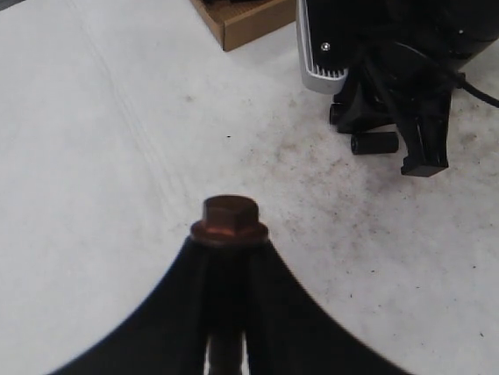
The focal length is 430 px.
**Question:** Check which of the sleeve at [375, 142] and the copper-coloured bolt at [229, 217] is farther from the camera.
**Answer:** The sleeve is deeper.

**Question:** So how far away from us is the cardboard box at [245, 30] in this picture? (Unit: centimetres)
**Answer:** 40.0 centimetres.

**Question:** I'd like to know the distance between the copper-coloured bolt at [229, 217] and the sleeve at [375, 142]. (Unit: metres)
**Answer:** My estimate is 0.277 metres.

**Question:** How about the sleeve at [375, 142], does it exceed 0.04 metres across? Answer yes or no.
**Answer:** No

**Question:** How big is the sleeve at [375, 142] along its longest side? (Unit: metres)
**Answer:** Somewhere around 0.036 metres.

